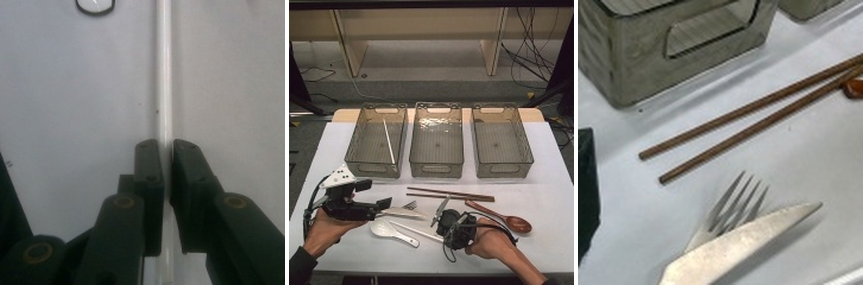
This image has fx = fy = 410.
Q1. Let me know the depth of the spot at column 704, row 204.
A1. I'd estimate 24.6 centimetres.

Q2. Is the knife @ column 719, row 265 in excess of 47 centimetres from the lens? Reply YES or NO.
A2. NO

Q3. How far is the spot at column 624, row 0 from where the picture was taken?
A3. Close to 34.8 centimetres.

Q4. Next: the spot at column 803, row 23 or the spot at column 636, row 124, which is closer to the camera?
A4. The spot at column 636, row 124 sits closer.

